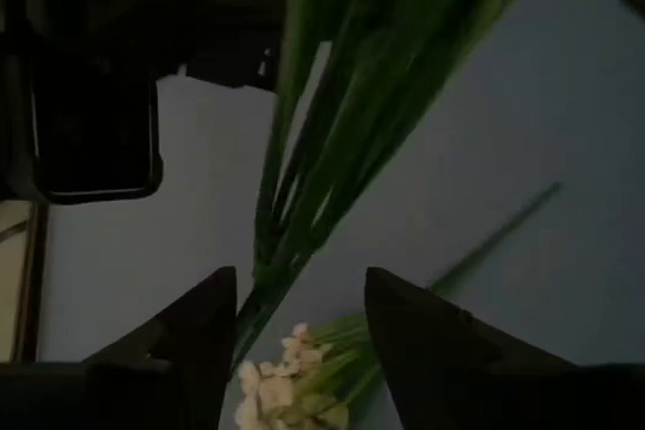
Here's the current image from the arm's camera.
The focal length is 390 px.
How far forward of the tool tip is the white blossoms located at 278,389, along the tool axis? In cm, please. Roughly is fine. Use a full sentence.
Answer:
The remaining forward travel before the fingers are even with the white blossoms located at 278,389 is 14 cm.
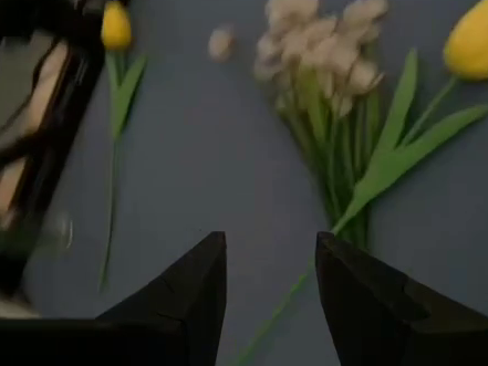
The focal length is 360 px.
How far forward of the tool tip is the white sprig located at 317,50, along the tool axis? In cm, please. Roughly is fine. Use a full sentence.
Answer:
The remaining forward travel before the fingers are even with the white sprig located at 317,50 is 16 cm.
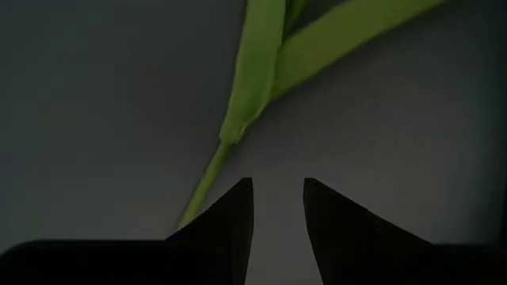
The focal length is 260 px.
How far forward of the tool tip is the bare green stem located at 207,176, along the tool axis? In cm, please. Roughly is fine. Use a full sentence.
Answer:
The remaining forward travel before the fingers are even with the bare green stem located at 207,176 is 2 cm.
